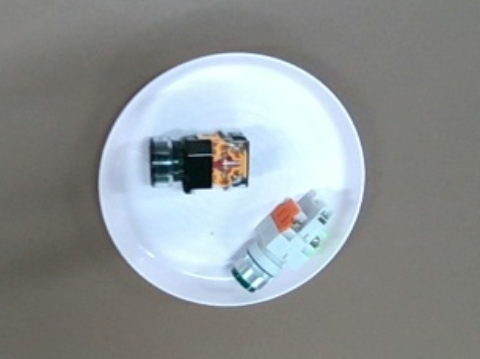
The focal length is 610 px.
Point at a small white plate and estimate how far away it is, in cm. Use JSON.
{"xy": [181, 239], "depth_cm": 45.0}
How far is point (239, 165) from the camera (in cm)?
40.8
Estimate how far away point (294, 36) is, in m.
0.410
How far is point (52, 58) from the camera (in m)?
0.410
